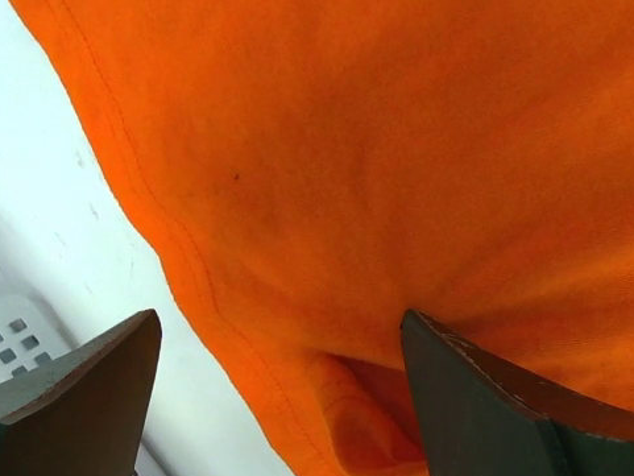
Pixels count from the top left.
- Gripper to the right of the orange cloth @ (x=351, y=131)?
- No
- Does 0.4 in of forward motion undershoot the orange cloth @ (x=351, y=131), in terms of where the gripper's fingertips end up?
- Yes
